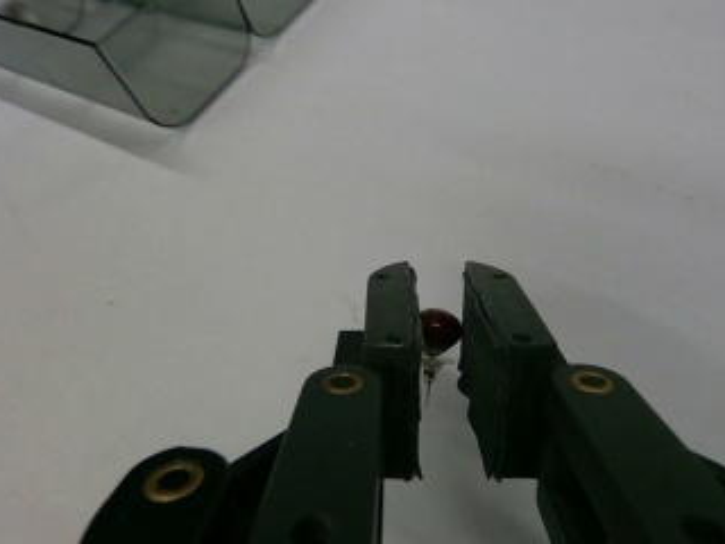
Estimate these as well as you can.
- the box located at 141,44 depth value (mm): 171
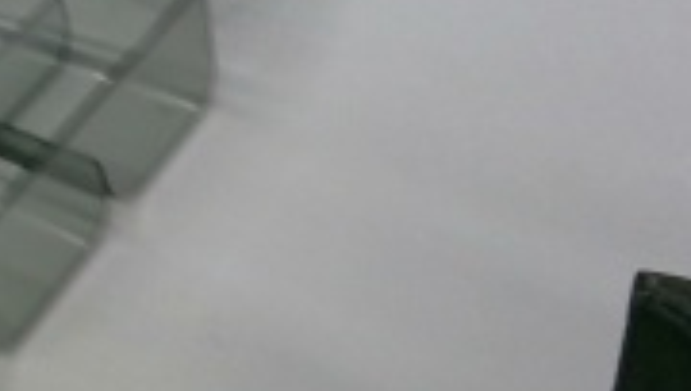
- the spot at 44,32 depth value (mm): 269
